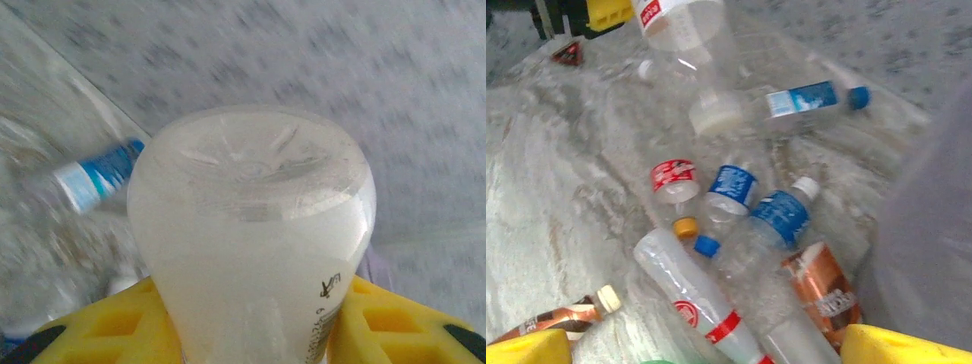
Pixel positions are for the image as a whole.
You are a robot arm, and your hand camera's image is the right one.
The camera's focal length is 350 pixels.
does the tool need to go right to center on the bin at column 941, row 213 Yes
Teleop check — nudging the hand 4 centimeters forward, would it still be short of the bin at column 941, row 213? Yes
